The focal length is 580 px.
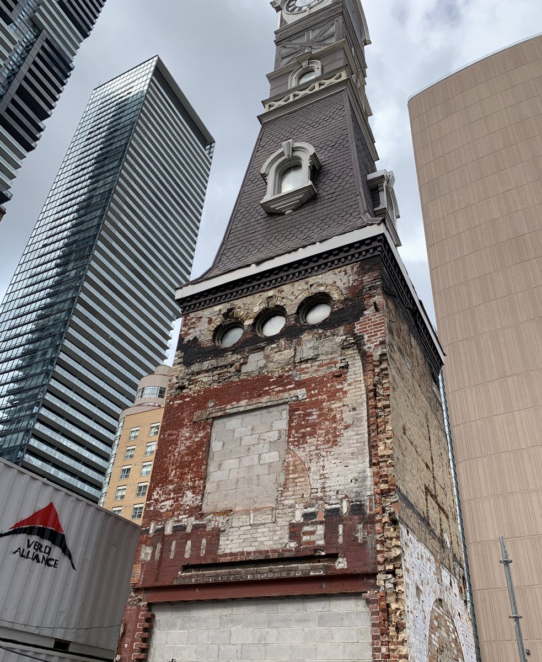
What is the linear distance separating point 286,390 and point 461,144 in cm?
5644

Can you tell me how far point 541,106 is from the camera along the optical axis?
57.3 metres

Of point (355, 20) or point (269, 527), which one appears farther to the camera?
point (355, 20)

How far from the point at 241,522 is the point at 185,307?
662 cm

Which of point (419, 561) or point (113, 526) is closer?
point (419, 561)

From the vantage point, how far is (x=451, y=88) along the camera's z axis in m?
65.6

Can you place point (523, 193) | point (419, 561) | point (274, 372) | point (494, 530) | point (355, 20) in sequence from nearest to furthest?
point (419, 561) → point (274, 372) → point (355, 20) → point (494, 530) → point (523, 193)

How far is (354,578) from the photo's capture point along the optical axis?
9867mm

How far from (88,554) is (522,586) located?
34.4 metres

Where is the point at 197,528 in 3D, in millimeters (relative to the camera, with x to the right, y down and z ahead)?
(-1491, 4007, 11859)

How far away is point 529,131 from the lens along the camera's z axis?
56969 mm

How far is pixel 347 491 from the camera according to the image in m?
10.8

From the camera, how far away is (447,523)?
46.1ft

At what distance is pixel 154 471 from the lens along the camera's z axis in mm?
13359

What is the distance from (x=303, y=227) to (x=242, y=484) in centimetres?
741

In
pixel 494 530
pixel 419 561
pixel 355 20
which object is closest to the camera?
pixel 419 561

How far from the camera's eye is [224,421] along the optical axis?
43.4 feet

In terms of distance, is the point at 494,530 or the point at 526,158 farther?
the point at 526,158

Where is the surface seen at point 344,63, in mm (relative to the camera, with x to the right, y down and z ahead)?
(2719, -9830, 21469)

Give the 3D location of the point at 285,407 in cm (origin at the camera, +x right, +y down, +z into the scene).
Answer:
(31, 166, 1266)

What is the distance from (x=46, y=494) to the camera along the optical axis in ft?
41.9

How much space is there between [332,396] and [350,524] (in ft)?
8.91

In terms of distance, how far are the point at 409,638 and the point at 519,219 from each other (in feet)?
167
